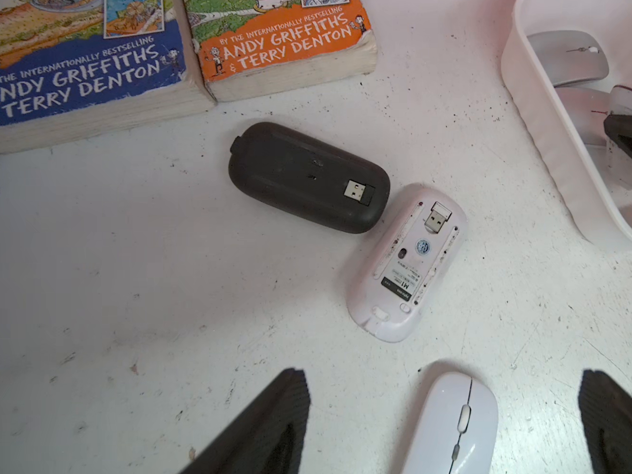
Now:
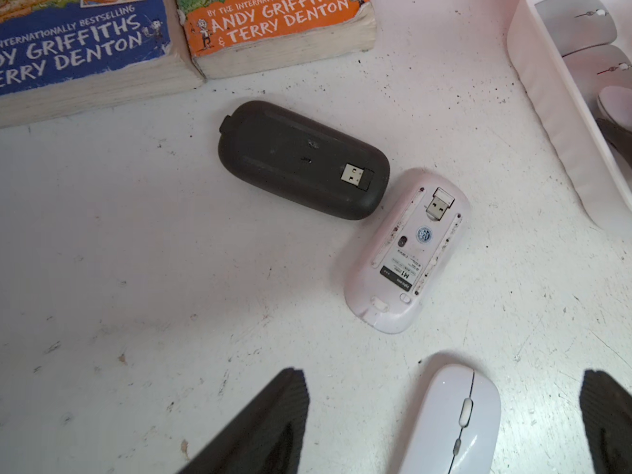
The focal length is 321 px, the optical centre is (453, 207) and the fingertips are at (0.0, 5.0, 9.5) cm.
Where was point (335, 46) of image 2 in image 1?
[338, 70]
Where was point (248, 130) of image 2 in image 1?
[257, 150]
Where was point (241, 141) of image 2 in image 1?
[250, 160]
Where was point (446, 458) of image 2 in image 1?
[445, 464]
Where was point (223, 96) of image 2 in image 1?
[233, 118]
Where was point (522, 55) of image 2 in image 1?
[514, 76]
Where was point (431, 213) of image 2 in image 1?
[429, 226]
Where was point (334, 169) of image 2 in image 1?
[338, 185]
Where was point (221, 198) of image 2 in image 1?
[230, 214]
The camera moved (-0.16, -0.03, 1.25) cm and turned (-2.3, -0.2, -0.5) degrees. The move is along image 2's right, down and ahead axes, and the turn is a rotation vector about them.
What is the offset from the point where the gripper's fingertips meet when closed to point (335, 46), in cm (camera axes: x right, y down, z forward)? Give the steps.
Same point in image 1: (338, 70)
Lens distortion: small
Without the rotation = (338, 70) rotated by (2.3, 0.2, 0.5) degrees = (338, 54)
Parallax in y = 54 − 46 = 8 px, too small to triangulate
Depth ≈ 25.8 cm
Right of the camera ≈ -9.6 cm
Down from the camera ≈ -12.1 cm
From the fingertips = (right, down, depth) − fingertips = (-9.6, -12.1, 25.8) − (0.0, 5.0, 9.5) = (-9.6, -17.1, 16.3) cm
Is that point where the fingertips would close? no
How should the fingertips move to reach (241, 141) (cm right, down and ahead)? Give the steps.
Same point in image 1: (250, 160)
Lens distortion: small
Without the rotation = (250, 160) rotated by (2.3, 0.2, 0.5) degrees = (251, 145)
Parallax in x = 251 − 241 = 10 px
Pixels from centre = 251 − 453 = -202 px
Depth = (focal length × move right − pixels from centre × move ahead) / parallax = (321 × (-0.16) − (-202) × 1.25) / 10 = (-51.36 − (-252.5)) / 10 = 201.14 / 10 = 20.1 cm
Right of the camera ≈ -13.4 cm
Down from the camera ≈ -3.9 cm
From the fingertips = (right, down, depth) − fingertips = (-13.4, -3.9, 20.1) − (0.0, 5.0, 9.5) = (-13.4, -8.9, 10.6) cm
Is that point where the fingertips would close? no
